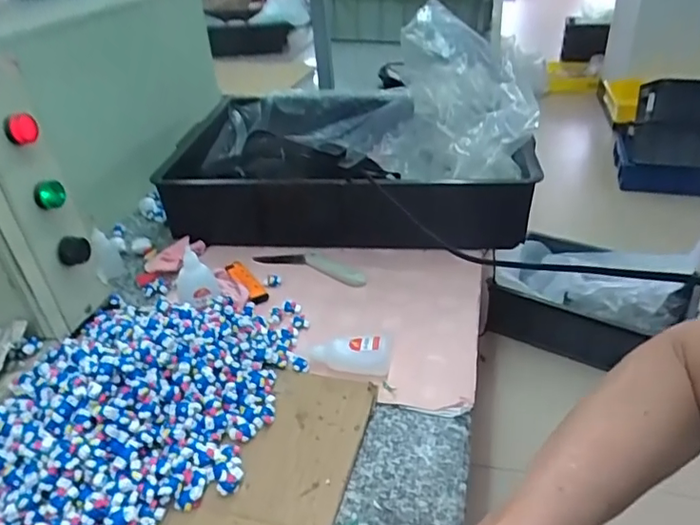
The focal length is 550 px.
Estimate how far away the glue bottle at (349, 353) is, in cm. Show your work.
Edge pixels: (308, 355), (390, 355)
True size ≈ 8.0 cm
Size in the image = 390 − 308 = 82 px
Distance = focal length × true size ÷ size in the image = 550 × 8.0 ÷ 82 = 53.7 cm
